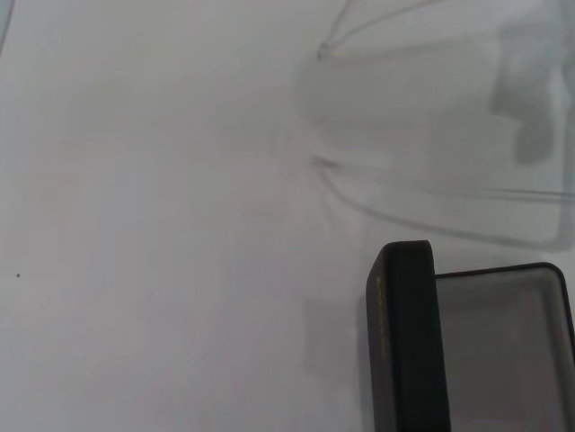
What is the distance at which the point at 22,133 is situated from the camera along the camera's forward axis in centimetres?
38.3

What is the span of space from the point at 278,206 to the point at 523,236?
121 millimetres

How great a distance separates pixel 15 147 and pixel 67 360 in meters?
0.158

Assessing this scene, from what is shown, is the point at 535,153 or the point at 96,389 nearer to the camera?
the point at 535,153

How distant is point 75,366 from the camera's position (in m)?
0.314

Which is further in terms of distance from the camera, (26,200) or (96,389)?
(26,200)

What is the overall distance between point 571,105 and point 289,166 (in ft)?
0.457

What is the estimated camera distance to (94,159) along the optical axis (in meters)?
0.353

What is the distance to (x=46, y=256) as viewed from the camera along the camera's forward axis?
0.345 metres

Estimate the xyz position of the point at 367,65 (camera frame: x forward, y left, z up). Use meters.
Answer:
(0.301, -0.047, 0.084)

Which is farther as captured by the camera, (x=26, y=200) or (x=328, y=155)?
(x=26, y=200)

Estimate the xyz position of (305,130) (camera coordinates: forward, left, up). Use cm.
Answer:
(30.4, -1.3, 4.9)

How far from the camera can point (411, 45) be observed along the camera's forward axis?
0.294 metres

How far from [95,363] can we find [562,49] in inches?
11.49

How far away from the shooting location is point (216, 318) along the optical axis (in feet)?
0.953

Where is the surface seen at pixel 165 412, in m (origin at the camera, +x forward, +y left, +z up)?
(0.286, 0.060, -0.101)

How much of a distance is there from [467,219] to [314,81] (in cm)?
11.7

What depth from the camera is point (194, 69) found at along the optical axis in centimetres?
34.4

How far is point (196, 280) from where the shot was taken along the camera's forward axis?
0.989 feet

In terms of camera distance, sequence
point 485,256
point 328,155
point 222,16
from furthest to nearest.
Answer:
point 222,16
point 328,155
point 485,256

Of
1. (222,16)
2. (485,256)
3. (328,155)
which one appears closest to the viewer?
(485,256)

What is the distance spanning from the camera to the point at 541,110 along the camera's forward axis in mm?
259

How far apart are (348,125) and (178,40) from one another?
5.36 inches
